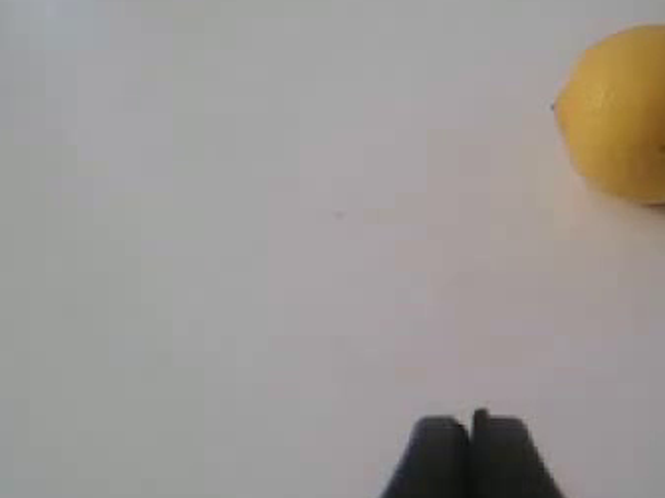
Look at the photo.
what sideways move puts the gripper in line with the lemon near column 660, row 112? right: 5.7 cm
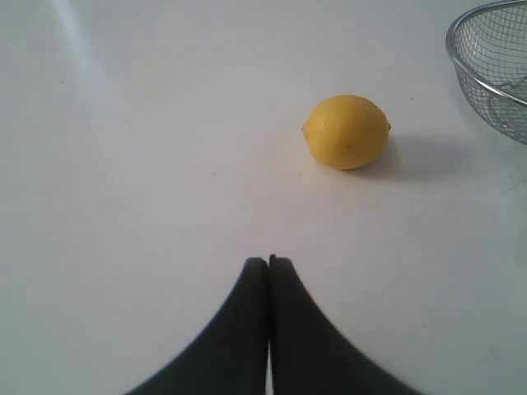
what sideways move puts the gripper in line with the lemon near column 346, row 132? right: 5.7 cm
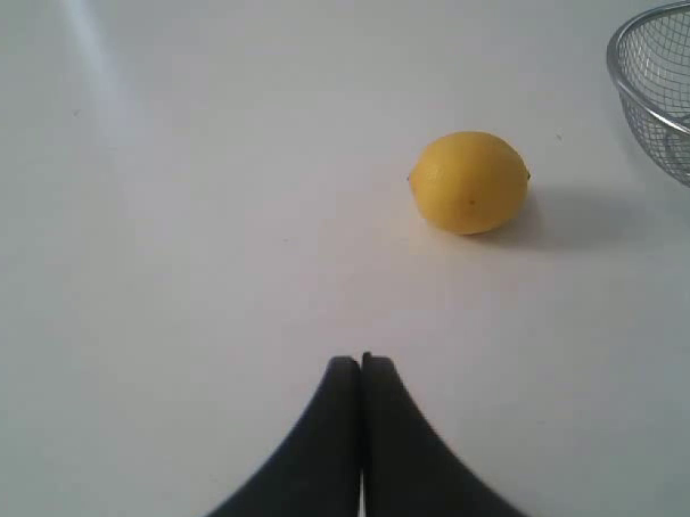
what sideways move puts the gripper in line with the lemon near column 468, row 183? right: 5.7 cm
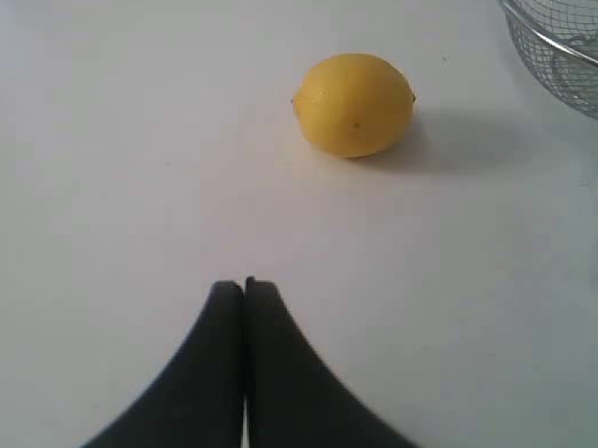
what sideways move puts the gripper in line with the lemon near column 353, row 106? right: 5.7 cm
